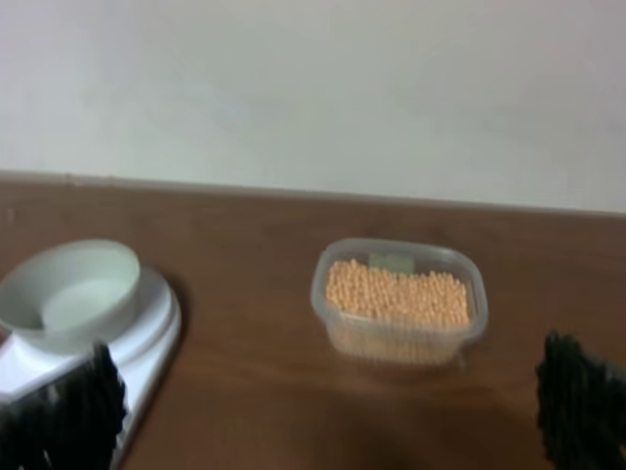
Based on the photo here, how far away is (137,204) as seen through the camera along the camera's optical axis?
66.1cm

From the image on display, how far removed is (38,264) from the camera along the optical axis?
0.406m

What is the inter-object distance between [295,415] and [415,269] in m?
0.189

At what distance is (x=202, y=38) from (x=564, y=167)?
1.735 feet

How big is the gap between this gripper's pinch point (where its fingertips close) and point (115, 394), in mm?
47

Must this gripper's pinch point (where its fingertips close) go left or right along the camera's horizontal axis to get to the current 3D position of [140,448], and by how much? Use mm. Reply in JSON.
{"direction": "left", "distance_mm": 144}

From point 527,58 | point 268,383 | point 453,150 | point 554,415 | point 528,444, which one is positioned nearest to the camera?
point 554,415

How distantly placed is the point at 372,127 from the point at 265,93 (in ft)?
0.511

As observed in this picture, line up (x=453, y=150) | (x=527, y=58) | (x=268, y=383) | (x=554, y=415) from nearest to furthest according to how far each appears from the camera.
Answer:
(x=554, y=415) < (x=268, y=383) < (x=527, y=58) < (x=453, y=150)

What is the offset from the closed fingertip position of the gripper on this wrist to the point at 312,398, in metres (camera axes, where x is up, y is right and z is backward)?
(-0.113, -0.002, -0.287)

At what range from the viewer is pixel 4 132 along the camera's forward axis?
26.52 inches

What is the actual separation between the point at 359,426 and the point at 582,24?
1.678 feet

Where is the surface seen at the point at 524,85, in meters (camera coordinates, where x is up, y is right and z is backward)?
(0.192, 0.273, -0.535)

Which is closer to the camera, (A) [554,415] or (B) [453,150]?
(A) [554,415]

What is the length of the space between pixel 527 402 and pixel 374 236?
0.275 meters

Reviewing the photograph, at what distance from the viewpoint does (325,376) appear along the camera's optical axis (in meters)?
0.401

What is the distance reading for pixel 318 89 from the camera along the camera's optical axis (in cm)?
57.3

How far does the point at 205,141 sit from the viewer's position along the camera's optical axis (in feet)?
2.096

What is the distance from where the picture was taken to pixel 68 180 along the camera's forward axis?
0.713 m

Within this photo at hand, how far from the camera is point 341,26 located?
1.718ft

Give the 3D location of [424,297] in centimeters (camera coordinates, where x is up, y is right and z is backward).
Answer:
(-6.1, 11.0, -41.4)

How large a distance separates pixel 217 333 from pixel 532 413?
30.8 cm

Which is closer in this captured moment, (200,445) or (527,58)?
(200,445)

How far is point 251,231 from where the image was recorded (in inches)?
23.40

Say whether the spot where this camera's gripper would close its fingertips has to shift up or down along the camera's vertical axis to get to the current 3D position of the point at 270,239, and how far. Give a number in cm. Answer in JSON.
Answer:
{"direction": "up", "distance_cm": 2.8}

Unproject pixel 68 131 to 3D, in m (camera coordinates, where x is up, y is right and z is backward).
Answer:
(0.161, -0.378, -0.658)

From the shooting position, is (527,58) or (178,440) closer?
(178,440)
